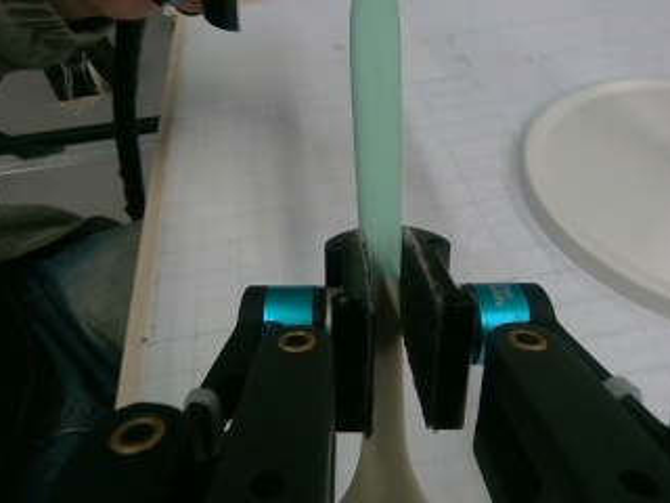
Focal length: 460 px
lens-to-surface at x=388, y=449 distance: 106 mm
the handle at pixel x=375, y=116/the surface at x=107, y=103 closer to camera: The handle at pixel x=375, y=116
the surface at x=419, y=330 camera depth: 88 mm
